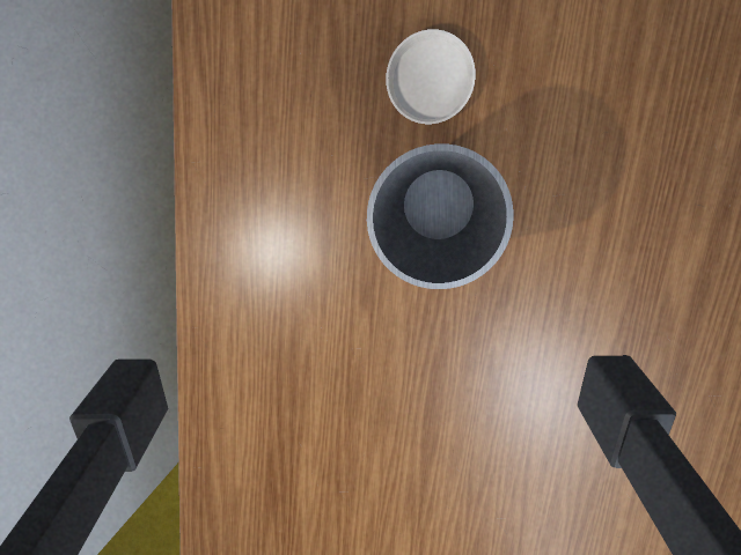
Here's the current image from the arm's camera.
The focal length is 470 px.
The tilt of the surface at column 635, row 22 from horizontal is 0°.
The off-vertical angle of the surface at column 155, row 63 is 0°.
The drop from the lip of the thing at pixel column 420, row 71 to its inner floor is 1.3 centimeters.
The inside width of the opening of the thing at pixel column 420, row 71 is 6.9 centimeters.
